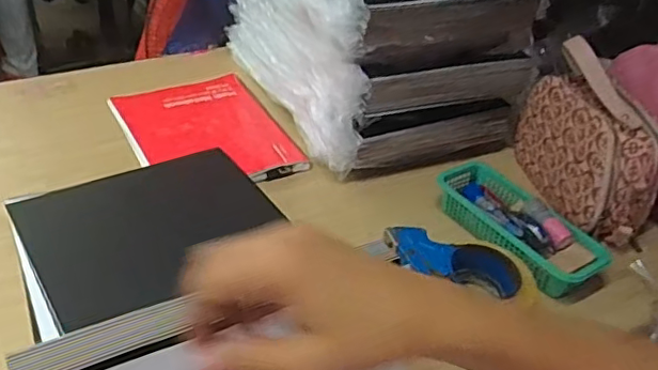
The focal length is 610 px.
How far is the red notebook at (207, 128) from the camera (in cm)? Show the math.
Edges: (109, 98), (308, 168)
True size ≈ 31.7 cm
Size in the image = √((308 - 109)² + (168 - 98)²) = 211 px
Distance = focal length · true size / size in the image = 610 · 31.7 / 211 = 91.6 cm
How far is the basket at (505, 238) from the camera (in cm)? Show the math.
Edges: (443, 171), (589, 281)
True size ≈ 22.8 cm
Size in the image = √((589 - 443)² + (281 - 171)²) = 183 px
Distance = focal length · true size / size in the image = 610 · 22.8 / 183 = 76.0 cm
